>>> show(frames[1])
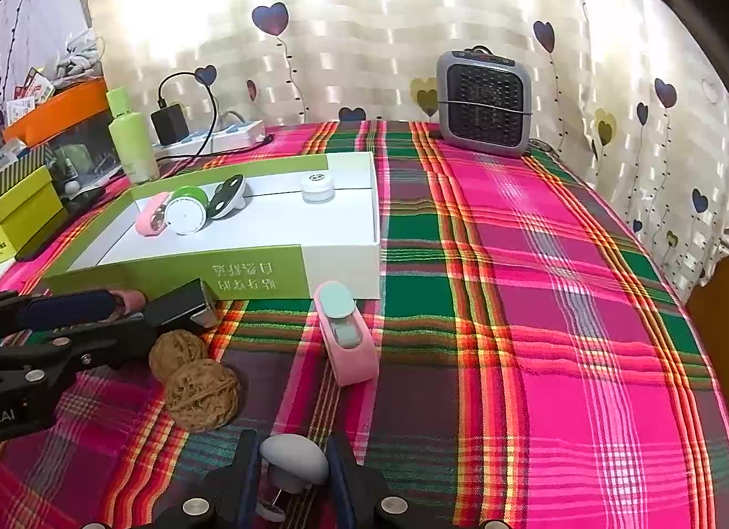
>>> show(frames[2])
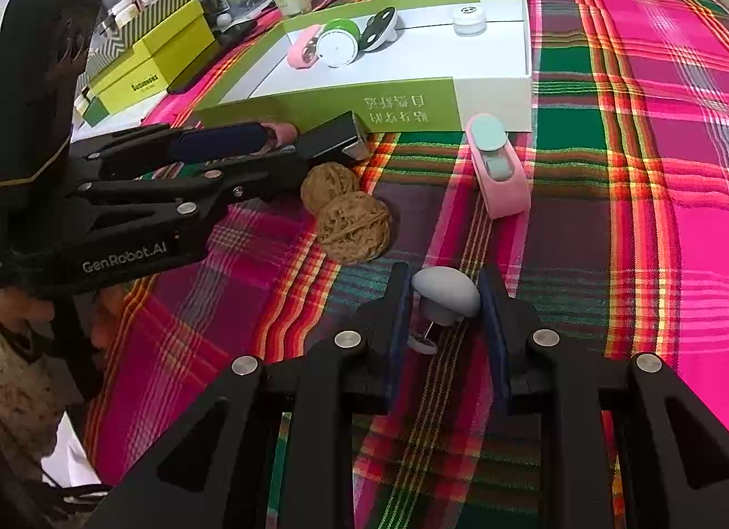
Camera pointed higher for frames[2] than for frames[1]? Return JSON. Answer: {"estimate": "no"}
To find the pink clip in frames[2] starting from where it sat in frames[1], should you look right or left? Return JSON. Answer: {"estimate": "right"}
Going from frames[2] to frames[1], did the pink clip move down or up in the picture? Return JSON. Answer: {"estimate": "down"}
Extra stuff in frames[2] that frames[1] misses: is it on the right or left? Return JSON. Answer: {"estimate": "left"}
